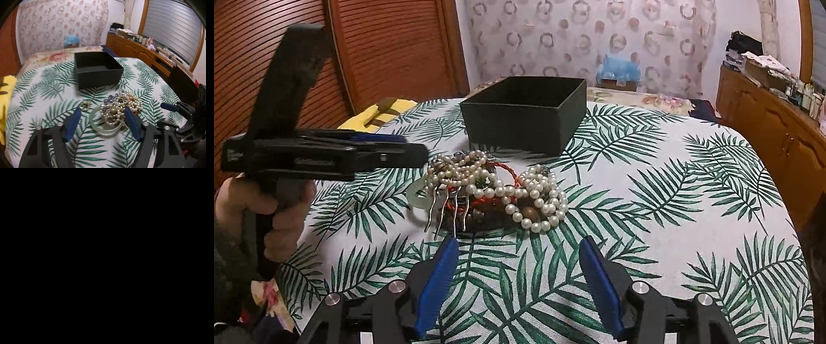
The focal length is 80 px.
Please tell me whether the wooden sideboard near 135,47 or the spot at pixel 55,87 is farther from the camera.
The wooden sideboard near 135,47.
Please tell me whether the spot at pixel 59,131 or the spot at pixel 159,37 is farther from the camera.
The spot at pixel 159,37.
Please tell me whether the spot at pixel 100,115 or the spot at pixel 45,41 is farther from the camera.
The spot at pixel 45,41.
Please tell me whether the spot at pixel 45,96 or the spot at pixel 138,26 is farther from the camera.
The spot at pixel 138,26.
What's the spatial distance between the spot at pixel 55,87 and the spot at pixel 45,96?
42mm.
